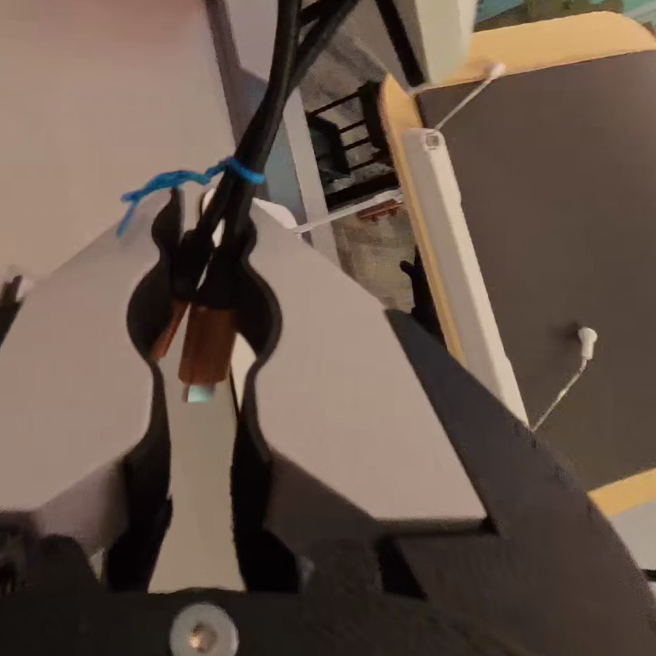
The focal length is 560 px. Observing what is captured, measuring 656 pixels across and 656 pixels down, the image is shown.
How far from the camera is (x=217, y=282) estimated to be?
122mm

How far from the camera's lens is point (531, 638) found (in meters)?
0.064

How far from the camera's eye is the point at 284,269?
0.104m

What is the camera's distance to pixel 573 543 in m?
0.073

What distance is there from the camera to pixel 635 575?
7.1 centimetres

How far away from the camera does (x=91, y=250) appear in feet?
0.328

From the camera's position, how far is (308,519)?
0.073 m

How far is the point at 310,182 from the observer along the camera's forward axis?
646 mm

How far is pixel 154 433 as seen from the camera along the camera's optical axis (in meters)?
0.073

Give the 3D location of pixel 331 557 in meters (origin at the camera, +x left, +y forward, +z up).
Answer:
(0.001, 0.064, -0.023)
